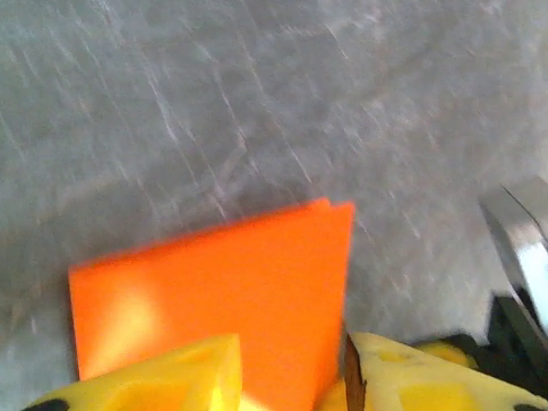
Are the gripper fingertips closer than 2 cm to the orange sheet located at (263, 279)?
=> no
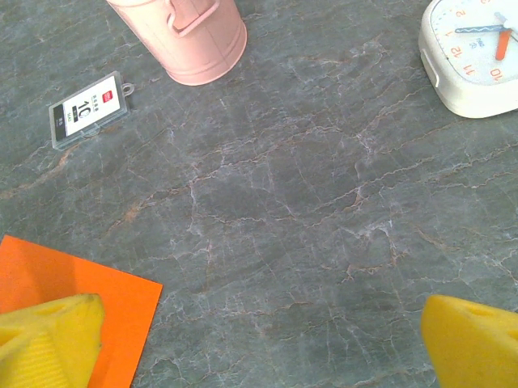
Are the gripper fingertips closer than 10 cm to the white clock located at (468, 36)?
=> no
